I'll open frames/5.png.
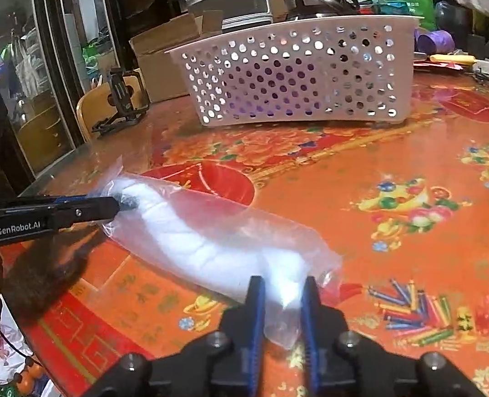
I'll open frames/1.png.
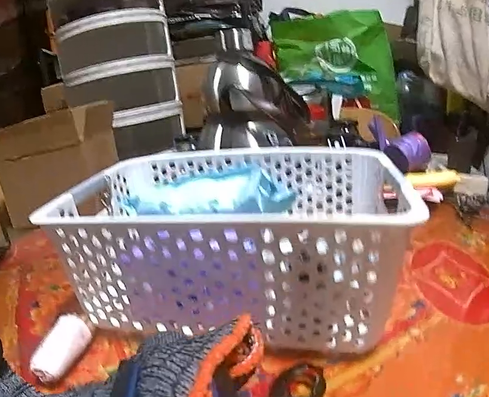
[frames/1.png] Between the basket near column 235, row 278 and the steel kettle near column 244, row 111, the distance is 12.6 inches.
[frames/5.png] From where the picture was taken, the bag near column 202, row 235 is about 6.7 inches away.
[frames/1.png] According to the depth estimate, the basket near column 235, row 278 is 9.6 inches from the camera.
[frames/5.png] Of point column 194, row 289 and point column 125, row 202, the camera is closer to point column 194, row 289.
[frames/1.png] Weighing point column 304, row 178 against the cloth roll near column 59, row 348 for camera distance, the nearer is the cloth roll near column 59, row 348.
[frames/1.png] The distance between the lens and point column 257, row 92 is 19.7 inches.
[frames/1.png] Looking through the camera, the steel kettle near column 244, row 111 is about 20.1 inches away.
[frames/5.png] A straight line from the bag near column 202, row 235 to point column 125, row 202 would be 3.7 inches long.
